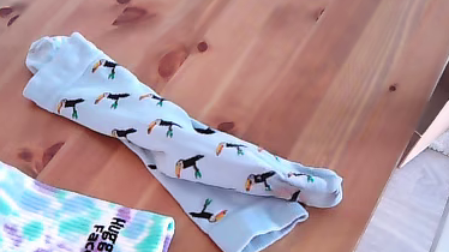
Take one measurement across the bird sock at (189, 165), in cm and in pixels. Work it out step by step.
Physical size ≈ 28.0 cm
Edges: (30, 79), (296, 223)
Size in the image = √((296 - 30)² + (223 - 79)²) = 302 px
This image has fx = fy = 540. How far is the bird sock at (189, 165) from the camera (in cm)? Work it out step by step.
Depth = focal length × physical size / size in the image = 540 × 28.0 / 302 = 50.1 cm
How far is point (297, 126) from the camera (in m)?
0.507
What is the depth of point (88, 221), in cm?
45.5
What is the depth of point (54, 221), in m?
0.458
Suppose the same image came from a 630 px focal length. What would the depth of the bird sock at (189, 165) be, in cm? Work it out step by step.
Depth = focal length × physical size / size in the image = 630 × 28.0 / 302 = 58.4 cm
